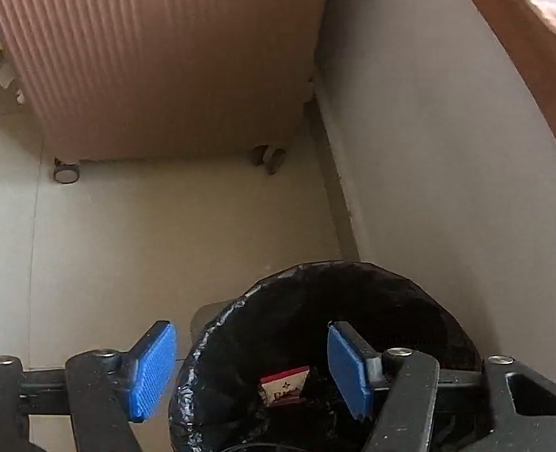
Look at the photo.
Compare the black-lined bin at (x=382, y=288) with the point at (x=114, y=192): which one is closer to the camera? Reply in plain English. Of the black-lined bin at (x=382, y=288) and the point at (x=114, y=192), nearest the camera position is the black-lined bin at (x=382, y=288).
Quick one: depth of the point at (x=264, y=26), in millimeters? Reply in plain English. The estimated depth of the point at (x=264, y=26) from the camera is 617 mm.
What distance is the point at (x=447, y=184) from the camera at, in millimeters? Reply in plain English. Seen from the camera, the point at (x=447, y=184) lies at a depth of 502 mm.
